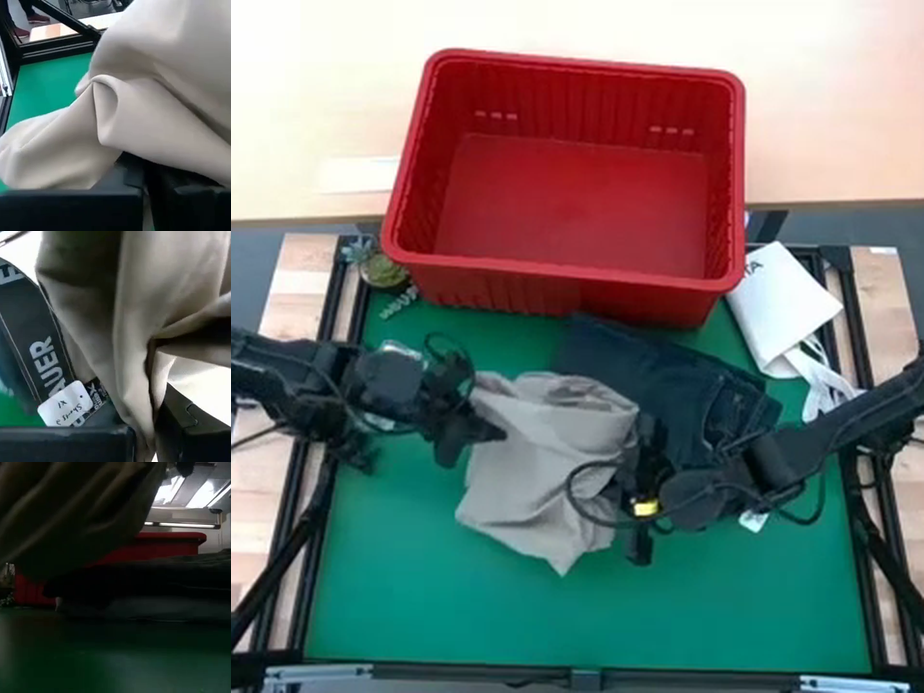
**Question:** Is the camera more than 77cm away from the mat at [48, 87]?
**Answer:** Nope

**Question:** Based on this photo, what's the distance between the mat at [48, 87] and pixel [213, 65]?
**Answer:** 44.2cm

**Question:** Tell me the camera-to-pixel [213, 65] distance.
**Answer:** 6.9cm

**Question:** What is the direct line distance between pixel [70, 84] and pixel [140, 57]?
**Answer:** 40.4cm

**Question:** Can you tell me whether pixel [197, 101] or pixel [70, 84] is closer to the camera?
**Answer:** Pixel [197, 101]

